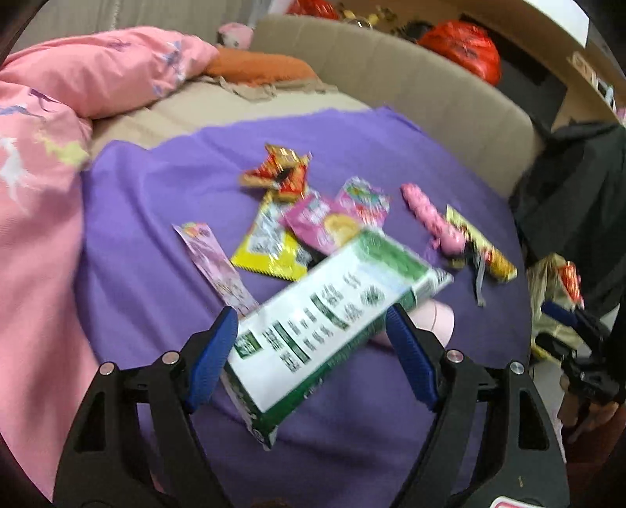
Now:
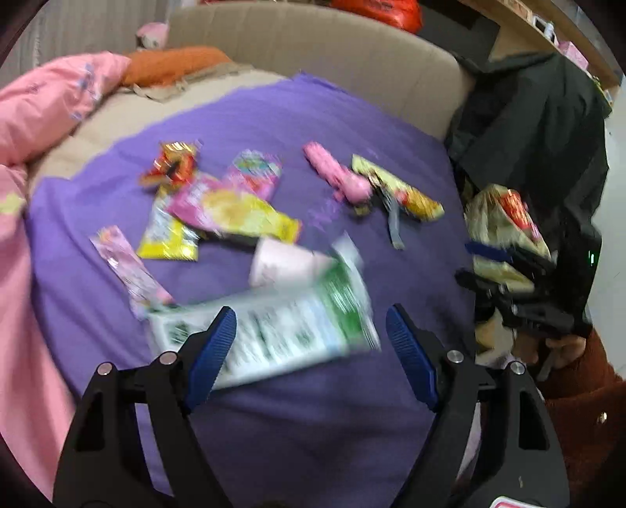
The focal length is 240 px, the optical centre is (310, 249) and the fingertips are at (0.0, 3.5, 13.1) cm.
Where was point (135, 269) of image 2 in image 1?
[234, 280]
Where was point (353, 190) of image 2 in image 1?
[451, 242]
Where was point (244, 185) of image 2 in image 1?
[356, 214]
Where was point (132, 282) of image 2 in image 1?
[231, 293]
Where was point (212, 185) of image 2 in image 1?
[330, 206]
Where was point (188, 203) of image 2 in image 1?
[309, 220]
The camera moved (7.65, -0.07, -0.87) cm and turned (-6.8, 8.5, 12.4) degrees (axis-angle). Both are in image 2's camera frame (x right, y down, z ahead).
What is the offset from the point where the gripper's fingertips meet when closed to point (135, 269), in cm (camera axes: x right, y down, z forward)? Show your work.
Match in image 1: (234, 280)
Lens distortion: too large to triangulate
Estimated depth ≈ 17.0 cm
Right of the camera ≈ -15.4 cm
Down from the camera ≈ 1.8 cm
From the fingertips = (right, down, depth) - fingertips = (-15.4, 1.8, 17.0) - (0.0, 3.5, 13.1) = (-15.4, -1.7, 3.9) cm
Would the fingertips close on that exact spot? no
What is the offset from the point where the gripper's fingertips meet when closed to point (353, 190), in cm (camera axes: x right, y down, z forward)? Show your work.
Match in image 1: (451, 242)
Lens distortion: too large to triangulate
Estimated depth ≈ 30.4 cm
Right of the camera ≈ 5.6 cm
Down from the camera ≈ -7.8 cm
From the fingertips = (right, down, depth) - fingertips = (5.6, -7.8, 30.4) - (0.0, 3.5, 13.1) = (5.6, -11.3, 17.3) cm
Would the fingertips close on that exact spot? no
